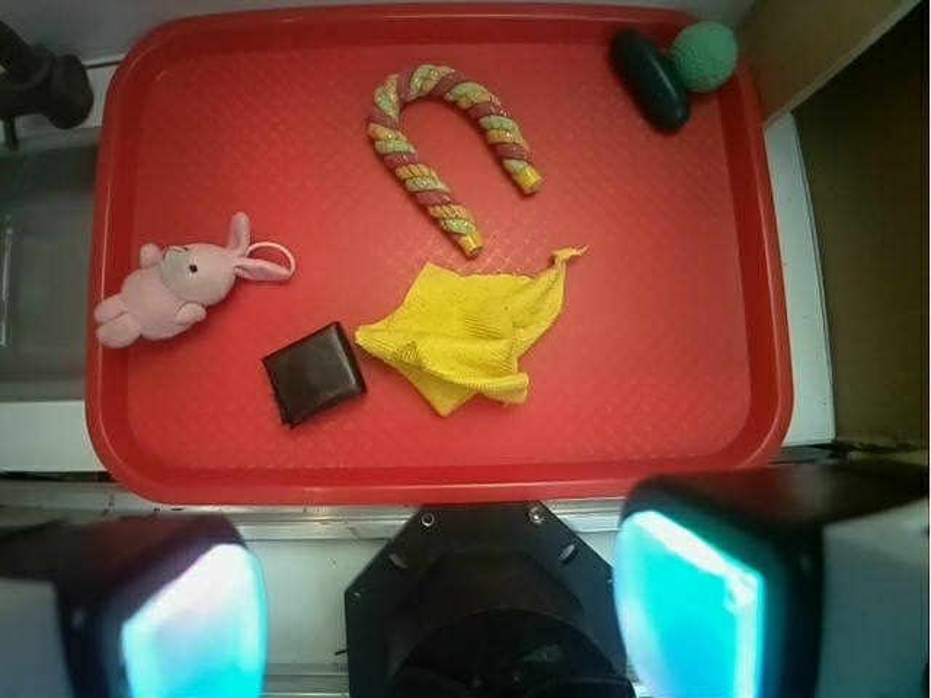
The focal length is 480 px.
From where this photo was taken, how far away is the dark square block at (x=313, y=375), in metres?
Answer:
Depth: 0.255 m.
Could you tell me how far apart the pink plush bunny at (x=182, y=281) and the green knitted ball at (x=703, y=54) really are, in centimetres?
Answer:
Just about 32.8 cm.
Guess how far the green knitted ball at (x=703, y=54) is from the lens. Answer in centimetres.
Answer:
About 27.2 cm from the camera.
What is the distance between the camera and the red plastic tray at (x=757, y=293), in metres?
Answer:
About 0.279 m.
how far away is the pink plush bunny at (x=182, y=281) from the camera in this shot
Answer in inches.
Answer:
I'd estimate 9.7 in.
